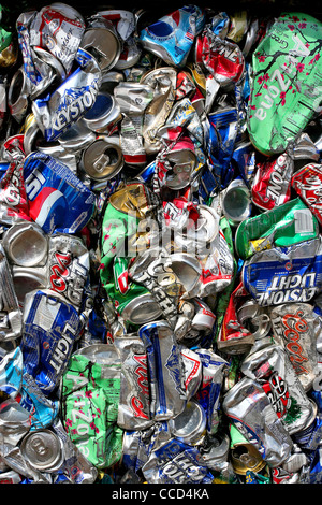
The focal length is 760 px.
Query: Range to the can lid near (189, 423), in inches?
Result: 37.0 inches.
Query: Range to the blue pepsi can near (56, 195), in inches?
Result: 35.3 inches.
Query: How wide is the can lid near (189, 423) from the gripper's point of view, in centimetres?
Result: Maybe 5.0 centimetres.
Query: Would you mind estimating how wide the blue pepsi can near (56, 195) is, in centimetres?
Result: That'd be about 7.0 centimetres.
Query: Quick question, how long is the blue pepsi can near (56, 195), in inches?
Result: It comes to about 4.2 inches.
